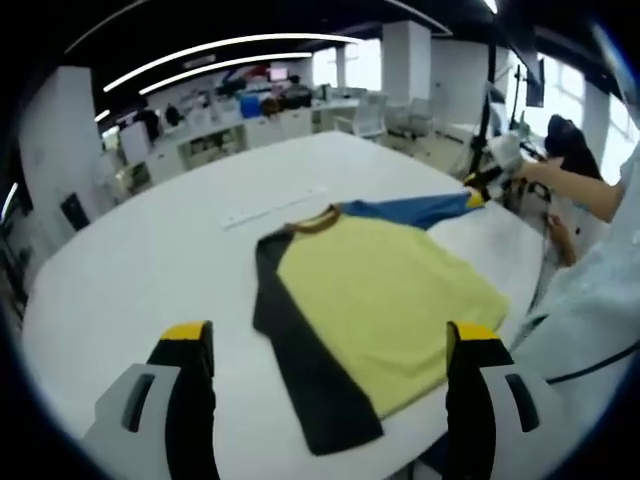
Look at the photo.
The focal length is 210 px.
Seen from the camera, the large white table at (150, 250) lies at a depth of 42.0 centimeters.
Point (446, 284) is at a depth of 32.3 centimeters.
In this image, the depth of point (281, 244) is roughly 41.7 centimeters.
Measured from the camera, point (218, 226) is 48.2 centimeters away.
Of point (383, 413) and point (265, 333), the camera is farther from point (265, 333).
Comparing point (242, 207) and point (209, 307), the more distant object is point (242, 207).
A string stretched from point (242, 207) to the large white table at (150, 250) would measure 29.6 centimeters.
